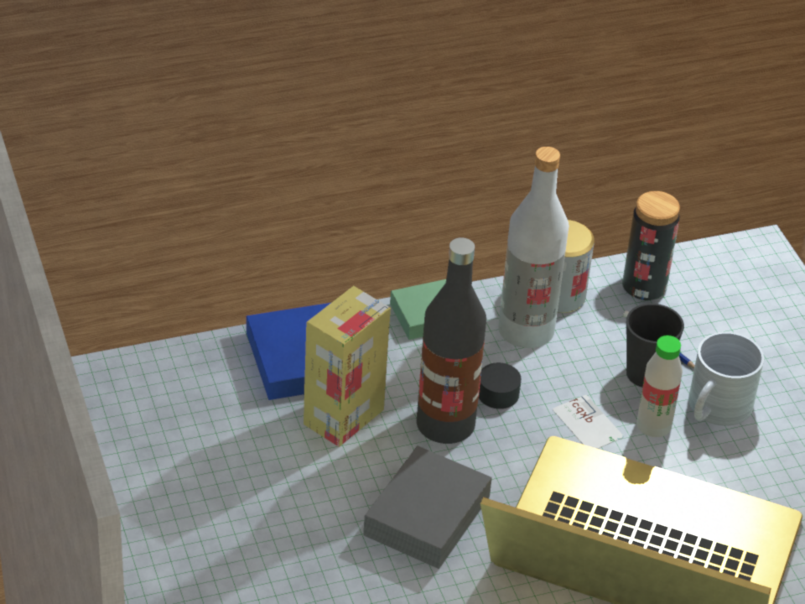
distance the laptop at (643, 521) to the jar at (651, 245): 1.4 feet.
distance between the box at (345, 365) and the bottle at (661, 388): 1.3 feet.
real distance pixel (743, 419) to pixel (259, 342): 2.1 feet.
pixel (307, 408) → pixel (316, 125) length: 6.2 feet.
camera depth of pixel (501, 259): 14.2 feet.
